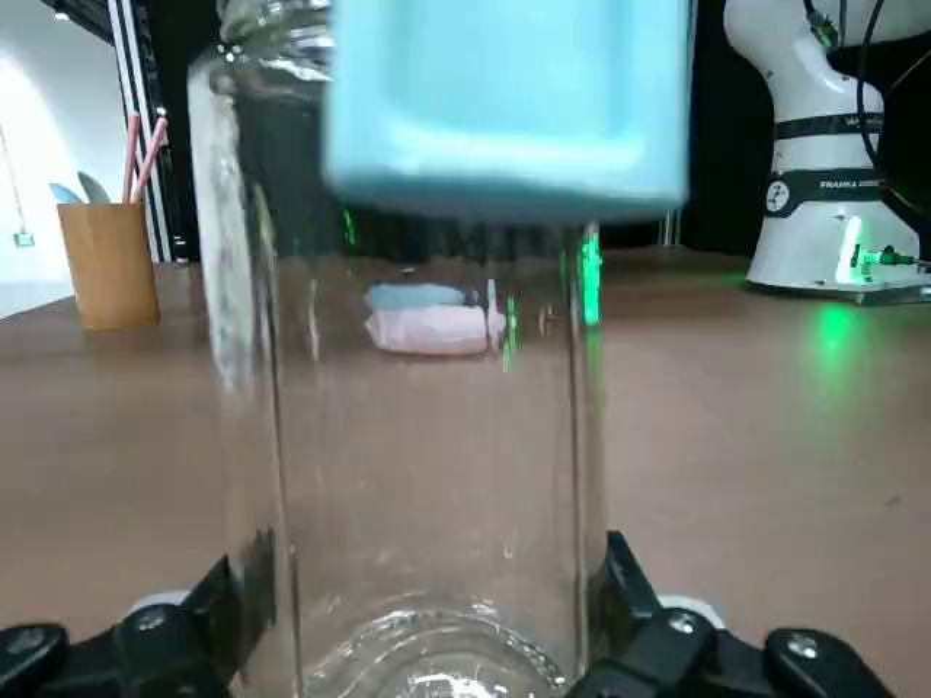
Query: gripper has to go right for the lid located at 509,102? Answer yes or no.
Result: yes
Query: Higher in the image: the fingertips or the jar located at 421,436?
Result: the jar located at 421,436
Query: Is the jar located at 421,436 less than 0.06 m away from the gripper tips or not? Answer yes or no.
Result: yes
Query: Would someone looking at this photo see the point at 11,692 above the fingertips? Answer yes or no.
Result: no
